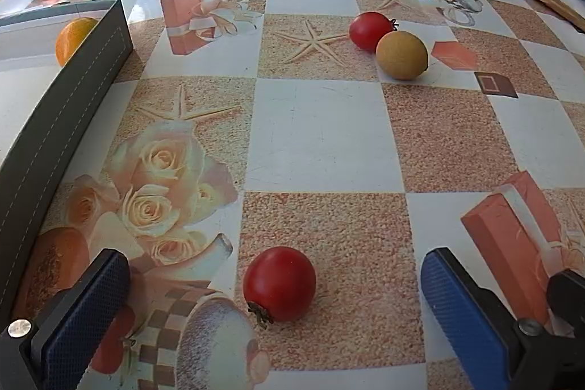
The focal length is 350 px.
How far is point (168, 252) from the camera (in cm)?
11.6
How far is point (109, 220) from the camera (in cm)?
12.3
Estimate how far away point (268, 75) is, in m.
0.174
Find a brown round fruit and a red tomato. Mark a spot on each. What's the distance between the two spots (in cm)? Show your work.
Brown round fruit: at (401, 54), depth: about 15.7 cm
Red tomato: at (279, 283), depth: about 9.2 cm
Difference in the image plane: about 10.3 cm
Depth difference = 15.7 - 9.2 = 6.5 cm
Total distance = sqrt(difference in the image plane^2 + depth difference^2) = sqrt(10.3^2 + 6.5^2) = 12.2 cm
